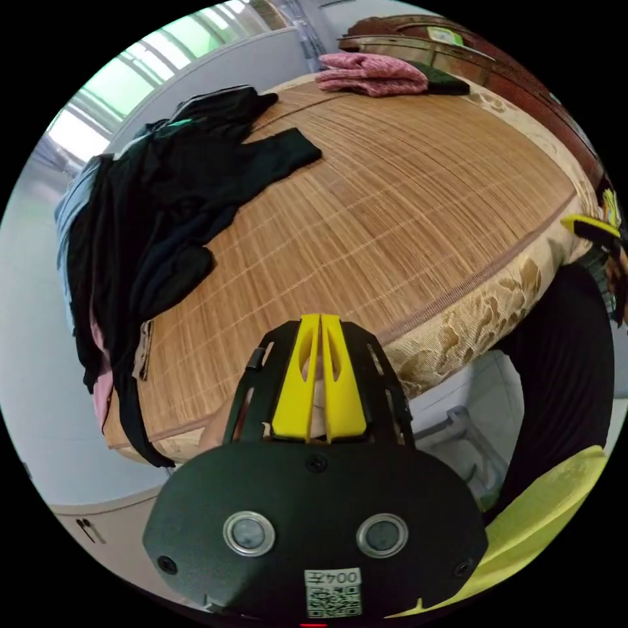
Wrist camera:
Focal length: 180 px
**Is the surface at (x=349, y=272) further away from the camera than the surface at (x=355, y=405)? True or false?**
true

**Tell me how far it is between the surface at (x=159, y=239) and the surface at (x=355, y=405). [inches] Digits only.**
16.7

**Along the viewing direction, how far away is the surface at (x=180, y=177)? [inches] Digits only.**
9.1

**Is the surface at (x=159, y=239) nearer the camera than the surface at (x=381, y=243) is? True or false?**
false

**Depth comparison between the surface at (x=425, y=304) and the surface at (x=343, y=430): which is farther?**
surface at (x=425, y=304)

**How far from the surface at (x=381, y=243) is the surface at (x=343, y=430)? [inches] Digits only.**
8.0

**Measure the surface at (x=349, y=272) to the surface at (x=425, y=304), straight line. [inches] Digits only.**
3.6

